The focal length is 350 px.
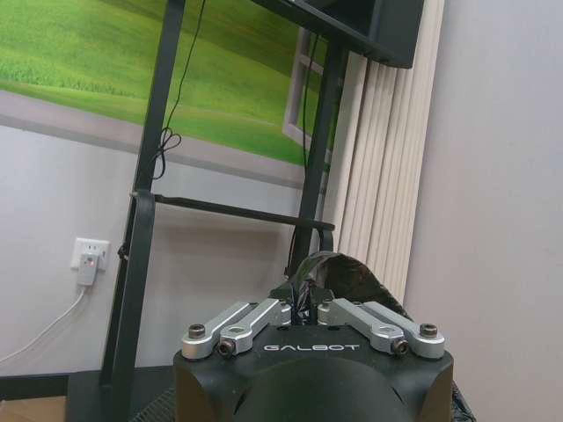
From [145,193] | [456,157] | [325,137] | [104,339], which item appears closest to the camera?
[145,193]

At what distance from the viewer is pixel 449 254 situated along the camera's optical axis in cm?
122.1

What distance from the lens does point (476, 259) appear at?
114.0 centimetres

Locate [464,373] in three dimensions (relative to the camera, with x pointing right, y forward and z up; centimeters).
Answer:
(58.9, 111.9, -51.3)

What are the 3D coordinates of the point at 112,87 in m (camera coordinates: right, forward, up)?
(-0.475, 0.956, 0.358)

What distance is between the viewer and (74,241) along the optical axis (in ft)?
3.084

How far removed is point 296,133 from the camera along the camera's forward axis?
1239 millimetres

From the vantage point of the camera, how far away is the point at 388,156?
1.253 meters

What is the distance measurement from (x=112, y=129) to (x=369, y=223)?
2.857 feet

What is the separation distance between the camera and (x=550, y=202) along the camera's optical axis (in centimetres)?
97.9

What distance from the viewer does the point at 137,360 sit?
3.375 feet

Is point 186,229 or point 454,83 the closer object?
point 186,229

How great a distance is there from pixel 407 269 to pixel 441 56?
85.0 cm

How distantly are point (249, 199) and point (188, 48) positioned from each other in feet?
1.639

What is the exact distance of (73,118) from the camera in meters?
0.919

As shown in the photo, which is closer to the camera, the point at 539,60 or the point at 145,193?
the point at 145,193

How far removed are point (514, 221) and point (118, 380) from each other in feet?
3.776
